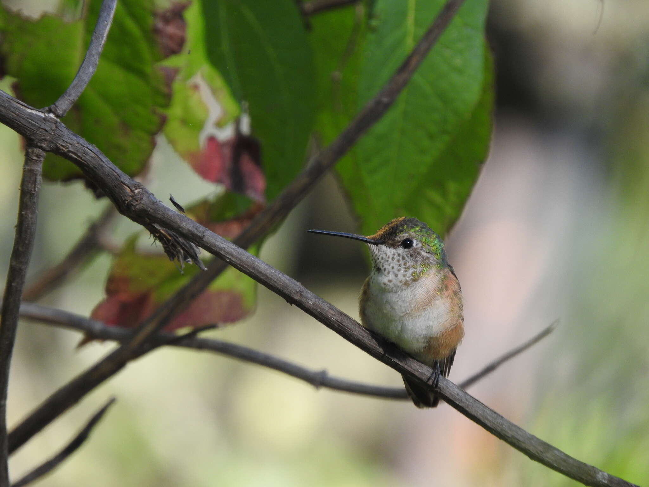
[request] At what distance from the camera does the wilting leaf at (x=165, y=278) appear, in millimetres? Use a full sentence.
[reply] Relative to the camera, the wilting leaf at (x=165, y=278) sits at a depth of 290 millimetres.
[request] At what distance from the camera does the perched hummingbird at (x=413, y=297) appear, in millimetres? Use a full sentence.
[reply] Relative to the camera, the perched hummingbird at (x=413, y=297) sits at a depth of 323 millimetres.
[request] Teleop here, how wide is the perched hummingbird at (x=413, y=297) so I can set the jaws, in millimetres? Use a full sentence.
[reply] The real-world width of the perched hummingbird at (x=413, y=297) is close to 34 millimetres.
